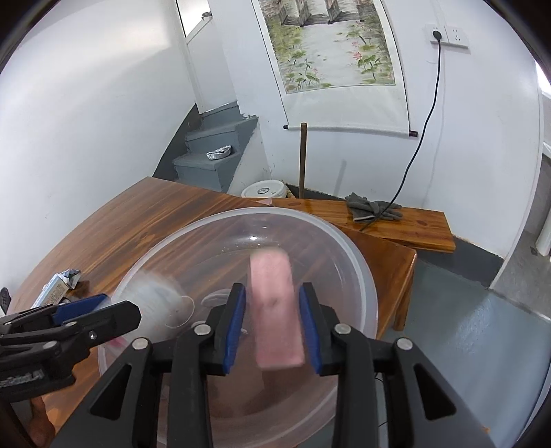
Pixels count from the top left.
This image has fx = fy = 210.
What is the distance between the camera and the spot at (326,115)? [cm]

approximately 94.8 centimeters

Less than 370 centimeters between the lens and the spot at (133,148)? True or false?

true

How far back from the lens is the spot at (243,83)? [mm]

approximately 1200 millimeters

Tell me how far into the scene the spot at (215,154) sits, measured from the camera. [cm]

approximately 131.6 centimeters

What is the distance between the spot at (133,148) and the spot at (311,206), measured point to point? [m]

approximately 1.694 meters

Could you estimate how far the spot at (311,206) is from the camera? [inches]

approximately 34.4 inches

